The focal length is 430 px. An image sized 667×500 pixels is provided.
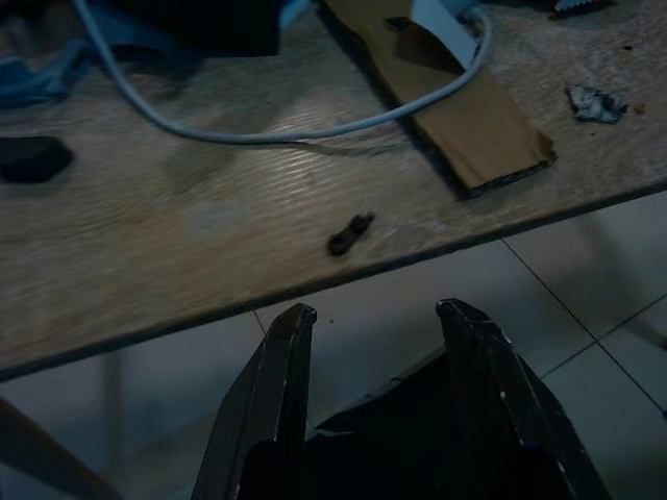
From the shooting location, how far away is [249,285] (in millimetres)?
154

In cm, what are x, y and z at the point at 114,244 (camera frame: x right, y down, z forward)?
(-8.7, -0.2, 16.7)

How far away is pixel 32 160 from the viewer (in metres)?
0.175

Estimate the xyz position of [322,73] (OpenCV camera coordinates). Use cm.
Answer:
(-0.7, -8.4, 20.3)

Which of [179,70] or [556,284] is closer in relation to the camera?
[179,70]

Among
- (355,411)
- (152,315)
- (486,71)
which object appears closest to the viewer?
(152,315)

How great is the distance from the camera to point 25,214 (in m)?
0.177

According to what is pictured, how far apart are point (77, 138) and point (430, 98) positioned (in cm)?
16.0

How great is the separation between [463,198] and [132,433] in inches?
34.68

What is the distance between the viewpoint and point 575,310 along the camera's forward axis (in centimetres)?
88.2

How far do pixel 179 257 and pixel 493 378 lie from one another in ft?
0.405

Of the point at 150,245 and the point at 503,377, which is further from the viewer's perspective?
the point at 150,245

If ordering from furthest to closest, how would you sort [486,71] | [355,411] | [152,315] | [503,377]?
1. [355,411]
2. [486,71]
3. [152,315]
4. [503,377]

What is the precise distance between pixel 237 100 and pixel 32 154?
3.45 inches

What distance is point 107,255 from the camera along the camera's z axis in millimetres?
164

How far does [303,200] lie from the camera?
0.171m

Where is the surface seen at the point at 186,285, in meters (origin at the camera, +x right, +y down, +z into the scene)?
(-0.055, 0.013, 0.156)

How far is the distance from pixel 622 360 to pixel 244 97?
2.998 ft

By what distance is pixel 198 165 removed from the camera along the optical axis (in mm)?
183

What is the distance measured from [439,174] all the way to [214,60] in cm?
12.7

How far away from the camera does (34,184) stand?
7.24 inches

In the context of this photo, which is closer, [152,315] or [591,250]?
[152,315]

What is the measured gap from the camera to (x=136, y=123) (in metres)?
0.197
